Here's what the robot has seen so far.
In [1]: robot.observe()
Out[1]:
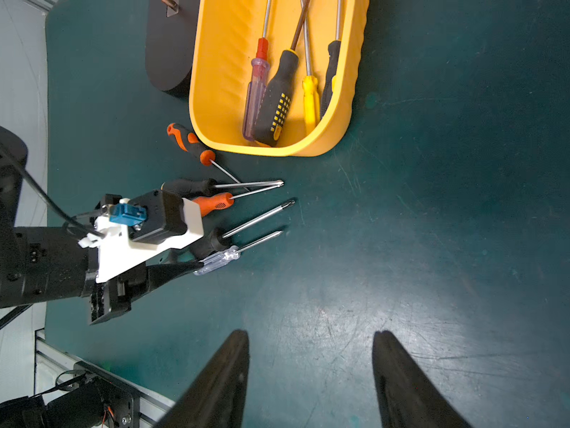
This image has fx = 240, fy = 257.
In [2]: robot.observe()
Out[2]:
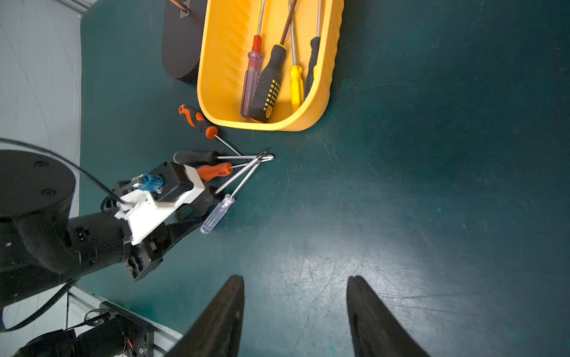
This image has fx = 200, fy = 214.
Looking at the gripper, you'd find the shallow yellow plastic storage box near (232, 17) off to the left in this shot.
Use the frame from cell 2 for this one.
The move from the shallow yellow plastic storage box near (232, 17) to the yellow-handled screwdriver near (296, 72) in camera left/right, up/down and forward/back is 84 mm to the right, 80 mm down and 22 mm back.
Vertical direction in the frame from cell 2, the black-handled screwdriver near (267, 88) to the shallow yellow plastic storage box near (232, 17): up.
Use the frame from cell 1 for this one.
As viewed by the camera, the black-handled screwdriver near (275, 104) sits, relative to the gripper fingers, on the left.
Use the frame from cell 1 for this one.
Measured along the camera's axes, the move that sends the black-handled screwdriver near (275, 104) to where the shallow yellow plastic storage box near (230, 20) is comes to 50 mm to the left, 89 mm up and 8 mm forward.
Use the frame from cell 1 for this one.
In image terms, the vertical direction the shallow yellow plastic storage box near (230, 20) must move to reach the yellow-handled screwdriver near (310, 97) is down.
